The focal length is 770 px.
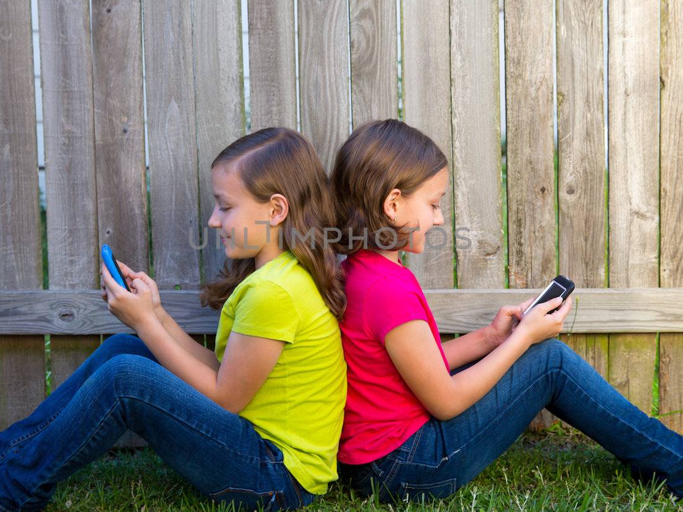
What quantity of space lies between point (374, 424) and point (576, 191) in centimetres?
112

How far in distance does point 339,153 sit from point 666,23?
1287 millimetres

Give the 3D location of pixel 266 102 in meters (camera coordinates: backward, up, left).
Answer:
(-2.59, 0.52, 0.26)

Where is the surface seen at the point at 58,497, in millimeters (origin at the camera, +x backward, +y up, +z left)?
(-2256, -708, 831)

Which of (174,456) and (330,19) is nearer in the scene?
(174,456)

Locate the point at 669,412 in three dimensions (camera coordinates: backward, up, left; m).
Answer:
(-2.76, -0.55, -1.16)

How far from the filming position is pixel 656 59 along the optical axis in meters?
2.60

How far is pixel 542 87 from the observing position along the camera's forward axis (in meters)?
2.61

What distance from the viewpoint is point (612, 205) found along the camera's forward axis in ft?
8.74

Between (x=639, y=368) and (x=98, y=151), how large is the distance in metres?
2.02

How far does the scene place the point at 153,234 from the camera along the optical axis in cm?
263

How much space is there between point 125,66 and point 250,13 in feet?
1.50

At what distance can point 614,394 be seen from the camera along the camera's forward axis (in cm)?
221

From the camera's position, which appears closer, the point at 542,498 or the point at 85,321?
the point at 542,498

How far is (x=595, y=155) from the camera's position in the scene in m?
2.65

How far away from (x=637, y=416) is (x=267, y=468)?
105 cm

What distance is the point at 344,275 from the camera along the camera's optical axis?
214 centimetres

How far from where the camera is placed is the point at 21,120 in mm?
2571

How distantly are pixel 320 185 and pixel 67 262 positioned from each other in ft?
3.34

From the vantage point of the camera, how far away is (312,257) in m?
2.04

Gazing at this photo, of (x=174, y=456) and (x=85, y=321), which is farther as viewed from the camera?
(x=85, y=321)
